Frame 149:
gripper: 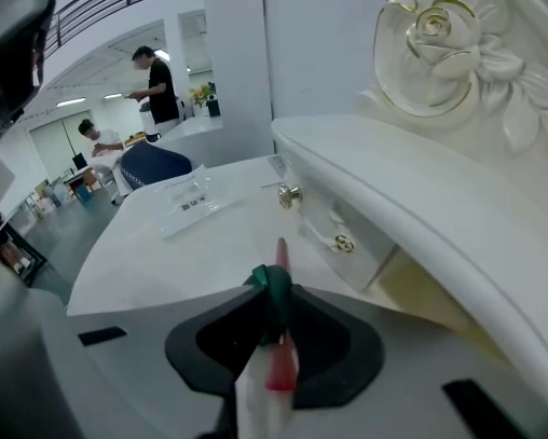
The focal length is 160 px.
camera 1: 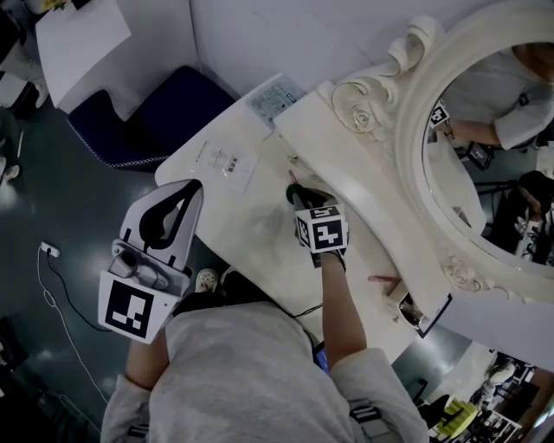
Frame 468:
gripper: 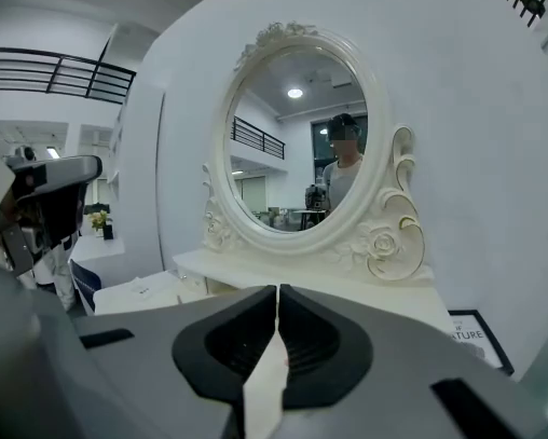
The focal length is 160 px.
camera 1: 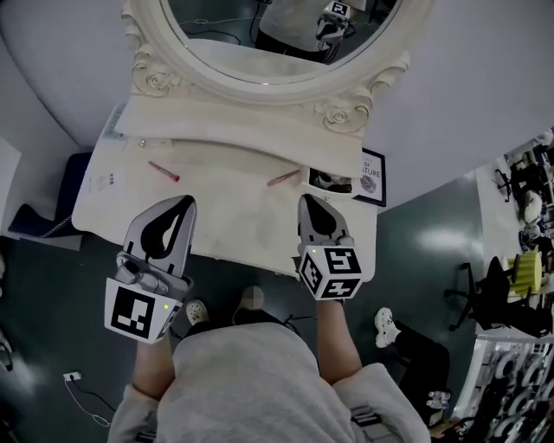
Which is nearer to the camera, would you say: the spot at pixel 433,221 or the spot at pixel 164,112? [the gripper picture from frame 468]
spot at pixel 433,221
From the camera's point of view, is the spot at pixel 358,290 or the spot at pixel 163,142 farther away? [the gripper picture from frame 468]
spot at pixel 163,142
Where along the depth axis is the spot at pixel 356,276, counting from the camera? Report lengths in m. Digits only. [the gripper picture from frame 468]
0.338
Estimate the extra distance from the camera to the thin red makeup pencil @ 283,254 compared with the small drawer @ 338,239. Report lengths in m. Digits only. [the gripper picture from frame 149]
0.044
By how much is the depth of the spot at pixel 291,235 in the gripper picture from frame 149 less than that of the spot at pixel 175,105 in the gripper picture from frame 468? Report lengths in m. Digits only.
0.636
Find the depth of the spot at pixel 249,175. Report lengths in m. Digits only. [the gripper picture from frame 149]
0.274
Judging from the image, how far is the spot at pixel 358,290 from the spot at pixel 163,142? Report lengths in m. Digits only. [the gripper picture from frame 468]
1.282
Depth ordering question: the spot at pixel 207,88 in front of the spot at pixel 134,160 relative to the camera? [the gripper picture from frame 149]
No
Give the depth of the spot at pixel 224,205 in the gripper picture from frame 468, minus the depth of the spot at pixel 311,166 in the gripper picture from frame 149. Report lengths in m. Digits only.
0.435
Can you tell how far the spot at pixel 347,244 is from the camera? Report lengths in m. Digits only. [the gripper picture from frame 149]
0.103
